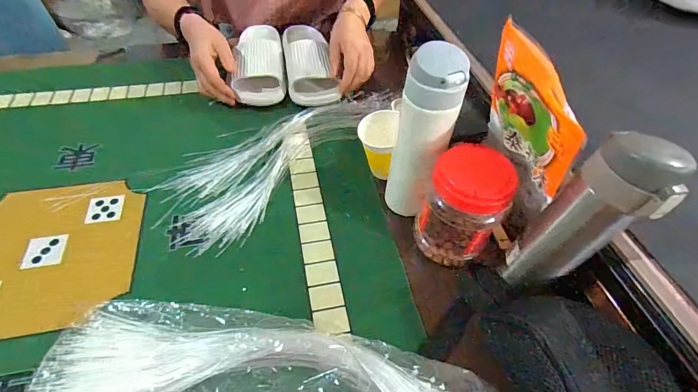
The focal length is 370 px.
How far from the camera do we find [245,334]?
391 millimetres

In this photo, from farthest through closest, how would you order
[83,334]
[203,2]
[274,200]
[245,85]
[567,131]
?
[203,2]
[245,85]
[274,200]
[83,334]
[567,131]

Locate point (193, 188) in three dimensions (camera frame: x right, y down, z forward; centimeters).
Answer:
(-22.0, -1.1, 52.8)

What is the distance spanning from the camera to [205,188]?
52.8 cm

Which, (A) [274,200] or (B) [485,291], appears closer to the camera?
(B) [485,291]

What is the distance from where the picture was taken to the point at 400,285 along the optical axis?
17.87 inches

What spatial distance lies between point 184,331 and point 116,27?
7.234ft

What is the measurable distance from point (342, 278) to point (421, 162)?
0.170 m

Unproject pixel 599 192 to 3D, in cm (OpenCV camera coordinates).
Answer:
(21.8, -0.3, 32.4)

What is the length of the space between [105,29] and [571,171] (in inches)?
92.62

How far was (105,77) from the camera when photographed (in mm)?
794

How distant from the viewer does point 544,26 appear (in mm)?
847

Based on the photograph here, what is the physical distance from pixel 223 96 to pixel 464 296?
490 mm

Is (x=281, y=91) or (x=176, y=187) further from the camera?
(x=281, y=91)

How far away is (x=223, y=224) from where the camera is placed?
0.494 m

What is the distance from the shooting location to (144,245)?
473 mm

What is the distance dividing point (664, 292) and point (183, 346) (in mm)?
468

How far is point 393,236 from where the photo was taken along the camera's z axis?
1.627 feet

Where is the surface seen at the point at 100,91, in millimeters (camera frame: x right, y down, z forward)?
(-446, -187, 669)

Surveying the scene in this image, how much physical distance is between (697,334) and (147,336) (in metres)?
0.516

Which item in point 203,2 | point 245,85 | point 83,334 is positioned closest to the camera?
point 83,334

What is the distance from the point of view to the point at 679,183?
289 mm

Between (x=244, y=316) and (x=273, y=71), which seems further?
(x=273, y=71)
